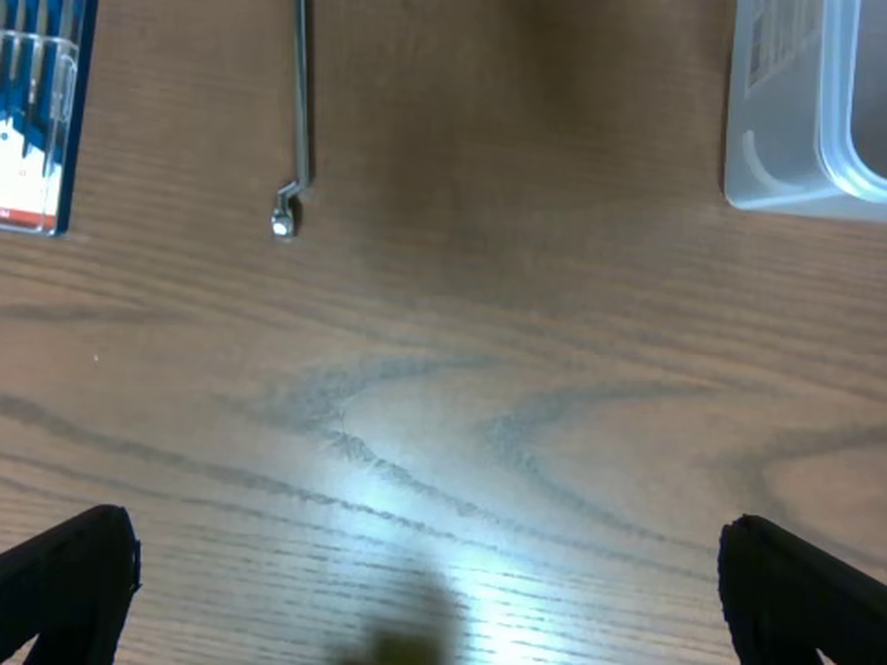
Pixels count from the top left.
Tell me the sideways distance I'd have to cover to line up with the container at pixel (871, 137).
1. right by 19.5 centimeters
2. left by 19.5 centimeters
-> 1. right by 19.5 centimeters
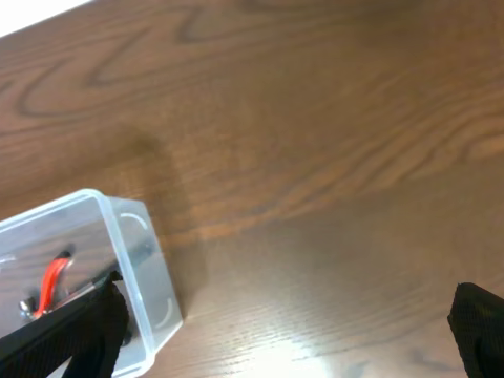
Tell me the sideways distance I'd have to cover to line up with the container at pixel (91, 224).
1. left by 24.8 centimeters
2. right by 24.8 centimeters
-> 1. left by 24.8 centimeters
